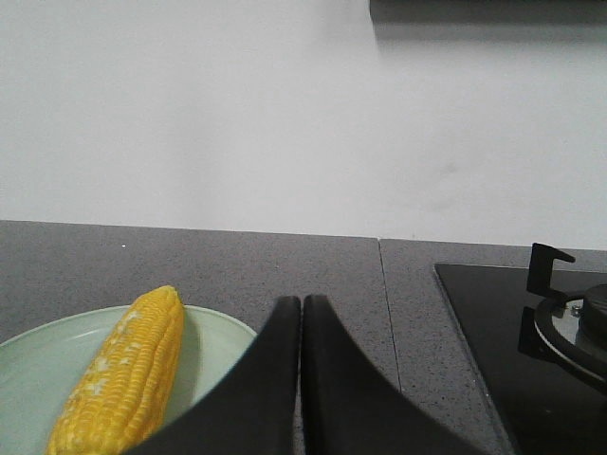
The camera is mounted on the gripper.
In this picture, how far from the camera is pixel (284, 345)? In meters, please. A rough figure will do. Approx. 0.09 m
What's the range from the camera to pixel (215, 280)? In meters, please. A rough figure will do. Approx. 0.50 m
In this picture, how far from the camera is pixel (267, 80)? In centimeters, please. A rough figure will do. Approx. 62 cm
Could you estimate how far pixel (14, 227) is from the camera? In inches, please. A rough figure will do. Approx. 27 in
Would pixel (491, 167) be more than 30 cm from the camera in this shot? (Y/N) Y
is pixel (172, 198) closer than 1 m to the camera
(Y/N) Y
